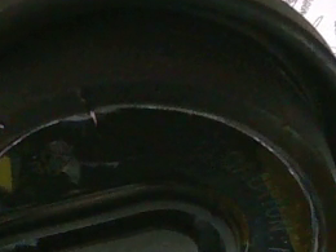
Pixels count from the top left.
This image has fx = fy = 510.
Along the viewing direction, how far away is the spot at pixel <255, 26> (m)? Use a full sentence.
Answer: In this image, the depth of the spot at pixel <255, 26> is roughly 0.080 meters.
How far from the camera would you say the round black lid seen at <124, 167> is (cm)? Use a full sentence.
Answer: From the viewpoint of this photo, the round black lid seen at <124, 167> is 7.7 centimeters away.
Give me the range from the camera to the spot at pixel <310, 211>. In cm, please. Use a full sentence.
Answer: From the lens, the spot at pixel <310, 211> is about 8.5 centimeters away.
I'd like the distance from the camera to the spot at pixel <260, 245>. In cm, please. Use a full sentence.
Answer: In this image, the depth of the spot at pixel <260, 245> is roughly 8.8 centimeters.
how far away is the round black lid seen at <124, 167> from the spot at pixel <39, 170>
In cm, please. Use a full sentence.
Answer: Going straight from the spot at pixel <39, 170> to the round black lid seen at <124, 167> covers 1.3 centimeters.
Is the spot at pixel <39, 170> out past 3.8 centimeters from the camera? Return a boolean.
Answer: true
